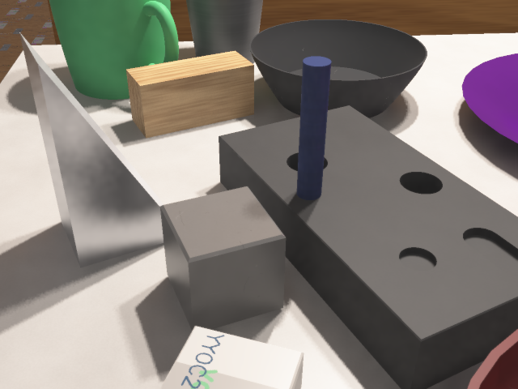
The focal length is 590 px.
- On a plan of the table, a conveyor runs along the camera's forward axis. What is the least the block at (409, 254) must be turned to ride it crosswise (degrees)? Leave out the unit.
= 62
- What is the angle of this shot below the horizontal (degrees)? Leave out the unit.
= 33
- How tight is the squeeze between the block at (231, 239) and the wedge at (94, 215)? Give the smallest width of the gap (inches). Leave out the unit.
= 1
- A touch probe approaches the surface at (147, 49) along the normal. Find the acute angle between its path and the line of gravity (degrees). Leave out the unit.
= 84
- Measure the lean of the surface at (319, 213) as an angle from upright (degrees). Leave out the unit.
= 90
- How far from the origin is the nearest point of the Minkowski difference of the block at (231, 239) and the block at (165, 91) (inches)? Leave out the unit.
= 6
